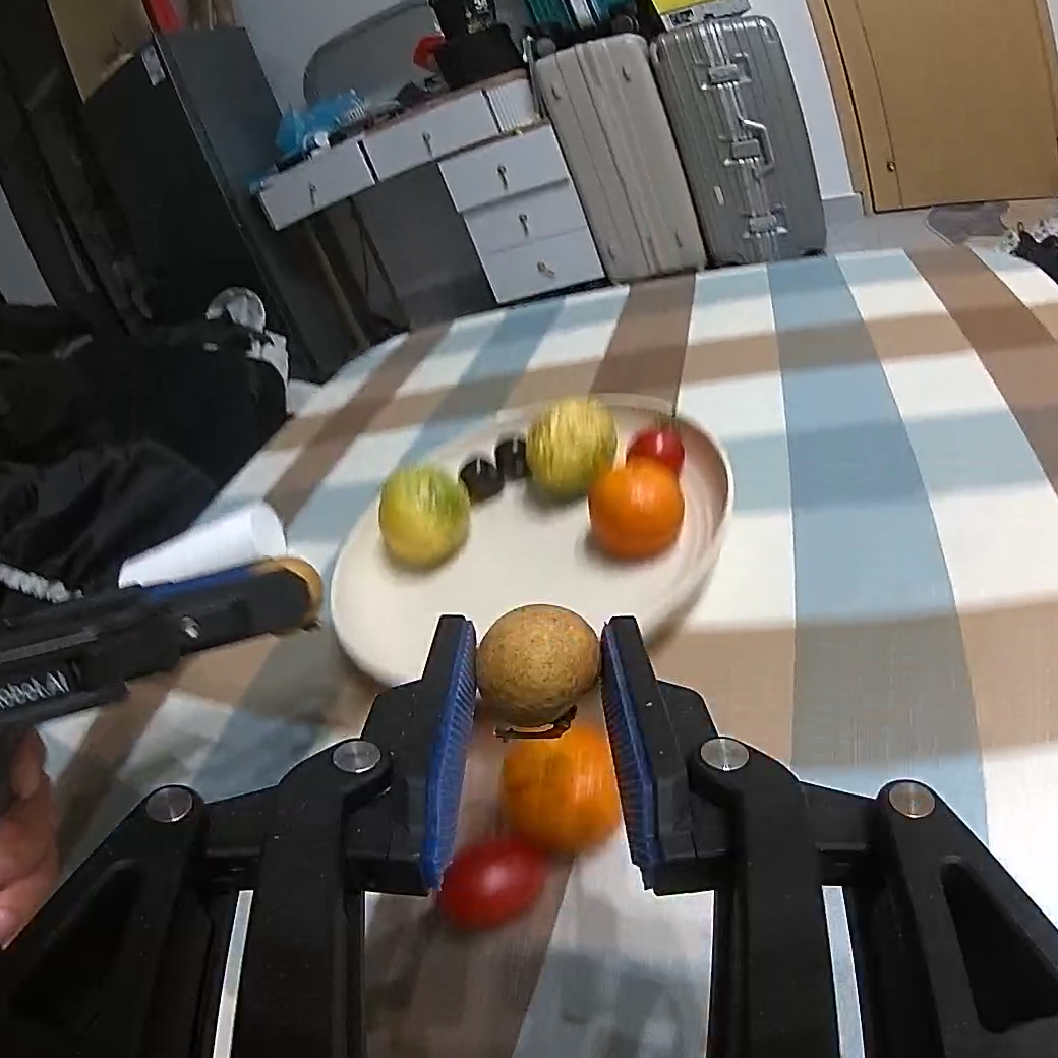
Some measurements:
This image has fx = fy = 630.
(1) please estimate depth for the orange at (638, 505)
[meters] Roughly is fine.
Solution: 0.26 m
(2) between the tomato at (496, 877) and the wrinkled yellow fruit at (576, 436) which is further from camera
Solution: The wrinkled yellow fruit
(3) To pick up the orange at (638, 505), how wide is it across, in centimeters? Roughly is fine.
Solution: 4 cm
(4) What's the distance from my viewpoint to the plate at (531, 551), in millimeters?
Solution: 304 mm
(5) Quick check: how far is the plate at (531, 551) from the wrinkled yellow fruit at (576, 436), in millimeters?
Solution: 60 mm
